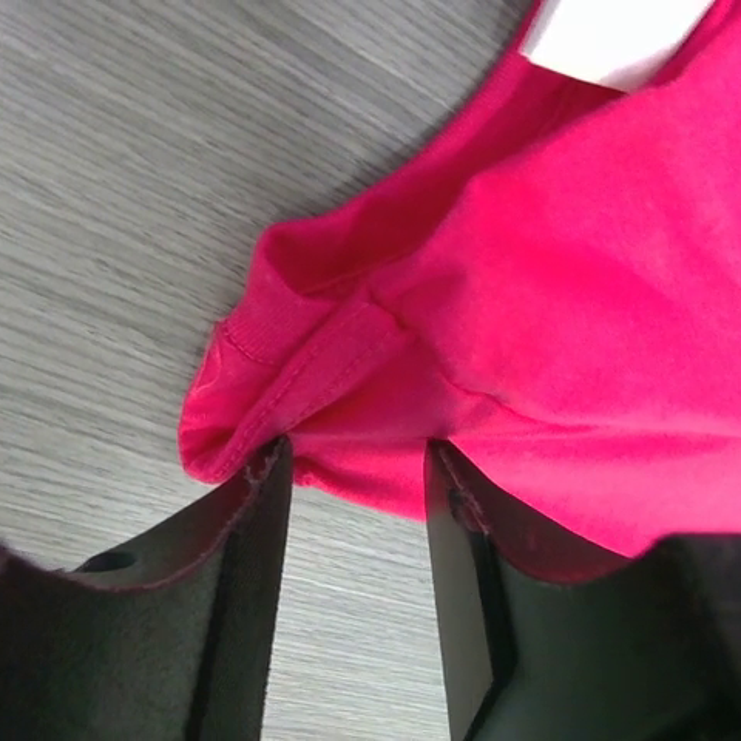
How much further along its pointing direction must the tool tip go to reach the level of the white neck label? 1.3 inches
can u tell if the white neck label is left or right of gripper right
